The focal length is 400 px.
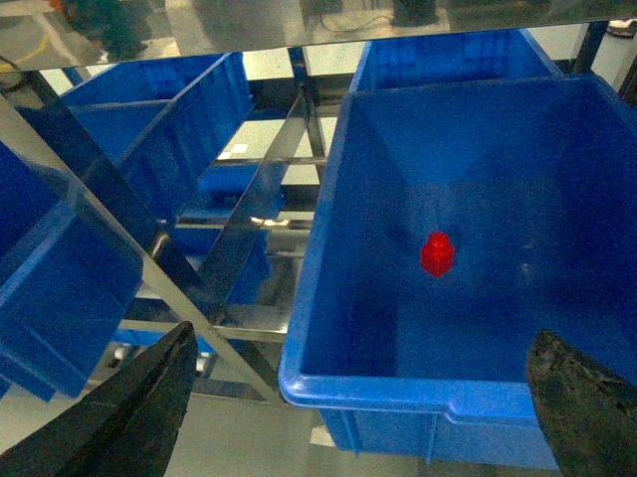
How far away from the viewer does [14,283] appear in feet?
1.30

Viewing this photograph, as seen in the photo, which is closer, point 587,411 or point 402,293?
point 587,411

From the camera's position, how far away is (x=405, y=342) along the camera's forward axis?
48.0 cm

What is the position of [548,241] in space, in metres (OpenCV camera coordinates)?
(0.313, -0.006, 0.556)

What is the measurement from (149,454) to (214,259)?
50.4 centimetres

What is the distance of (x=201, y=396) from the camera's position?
2.948 feet

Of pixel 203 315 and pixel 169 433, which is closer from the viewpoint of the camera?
pixel 169 433

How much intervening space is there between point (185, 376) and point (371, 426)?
0.899 feet

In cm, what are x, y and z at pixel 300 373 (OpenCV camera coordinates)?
(-1.8, 9.0, 28.0)

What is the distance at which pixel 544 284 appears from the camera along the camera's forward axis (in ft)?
1.67

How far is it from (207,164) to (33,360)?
19.97 inches

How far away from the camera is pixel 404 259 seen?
57.2cm

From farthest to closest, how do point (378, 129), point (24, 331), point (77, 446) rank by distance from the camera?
point (378, 129) > point (24, 331) > point (77, 446)

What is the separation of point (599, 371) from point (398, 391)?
19.0 cm

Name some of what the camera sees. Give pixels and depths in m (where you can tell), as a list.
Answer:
- blue bin (398, 388)
- small red block (437, 253): 0.514 m

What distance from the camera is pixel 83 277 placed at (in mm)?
480

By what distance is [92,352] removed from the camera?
1.646ft

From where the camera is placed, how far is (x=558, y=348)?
0.09 m
